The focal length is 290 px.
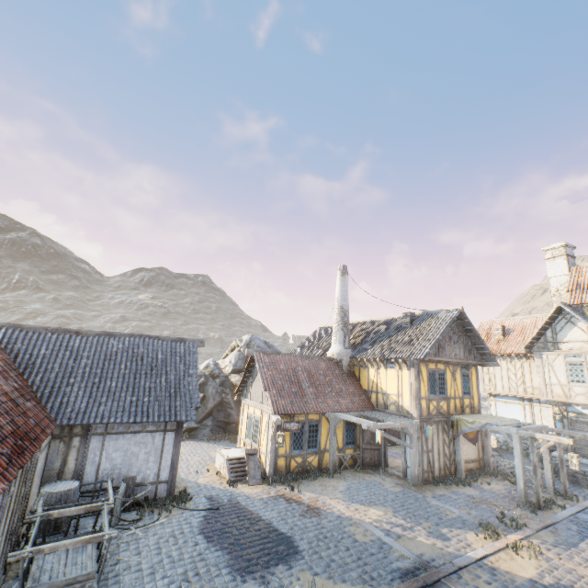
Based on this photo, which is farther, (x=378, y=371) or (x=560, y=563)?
(x=378, y=371)

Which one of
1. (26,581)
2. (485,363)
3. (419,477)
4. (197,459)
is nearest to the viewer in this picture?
(26,581)

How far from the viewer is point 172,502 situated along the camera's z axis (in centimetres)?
1088

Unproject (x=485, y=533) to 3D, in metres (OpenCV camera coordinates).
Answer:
(6.37, 7.96, 9.78)

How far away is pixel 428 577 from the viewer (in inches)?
302

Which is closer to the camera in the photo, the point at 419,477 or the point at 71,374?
the point at 71,374

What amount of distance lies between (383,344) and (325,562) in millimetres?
11402

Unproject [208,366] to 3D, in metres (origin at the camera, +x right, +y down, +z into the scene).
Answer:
(-6.89, 5.78, 23.58)

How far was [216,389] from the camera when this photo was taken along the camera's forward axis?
851 inches

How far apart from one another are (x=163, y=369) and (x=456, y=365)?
1551 cm

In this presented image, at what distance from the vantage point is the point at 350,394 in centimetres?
1698

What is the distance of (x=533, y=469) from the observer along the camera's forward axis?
1255cm

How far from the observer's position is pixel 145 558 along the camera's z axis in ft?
25.7

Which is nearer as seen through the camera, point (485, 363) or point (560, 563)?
point (560, 563)

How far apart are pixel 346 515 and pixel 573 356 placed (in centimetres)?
1716

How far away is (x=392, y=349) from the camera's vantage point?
646 inches

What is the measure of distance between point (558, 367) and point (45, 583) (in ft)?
82.2

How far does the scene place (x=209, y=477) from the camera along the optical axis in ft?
44.0

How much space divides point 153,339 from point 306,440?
878cm

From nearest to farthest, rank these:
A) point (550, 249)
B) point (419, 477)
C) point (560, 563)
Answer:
point (560, 563) → point (419, 477) → point (550, 249)

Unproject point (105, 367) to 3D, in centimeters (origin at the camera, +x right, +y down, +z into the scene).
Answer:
(-717, 281, 1117)

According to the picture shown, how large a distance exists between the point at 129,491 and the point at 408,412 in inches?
494

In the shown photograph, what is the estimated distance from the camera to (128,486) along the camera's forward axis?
10.1 metres
